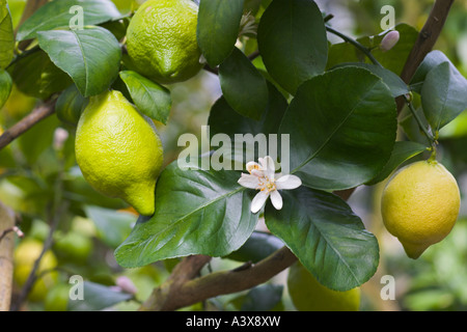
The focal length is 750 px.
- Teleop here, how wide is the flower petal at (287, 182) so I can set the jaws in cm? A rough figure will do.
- 1 cm
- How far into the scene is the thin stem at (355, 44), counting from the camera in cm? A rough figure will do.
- 58 cm
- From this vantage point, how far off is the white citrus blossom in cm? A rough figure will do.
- 55 cm
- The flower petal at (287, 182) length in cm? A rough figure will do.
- 2 cm
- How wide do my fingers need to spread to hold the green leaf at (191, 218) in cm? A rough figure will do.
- 7 cm
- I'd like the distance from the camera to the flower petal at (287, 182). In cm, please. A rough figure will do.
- 55 cm
